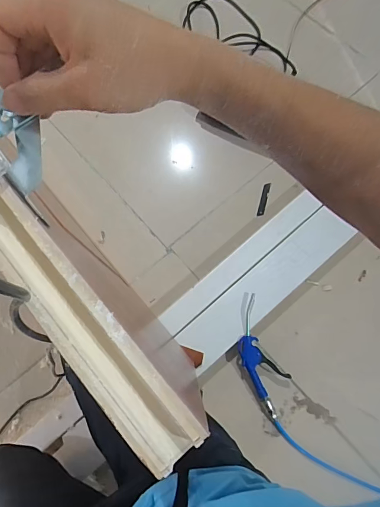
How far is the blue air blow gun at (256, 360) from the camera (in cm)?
83.5
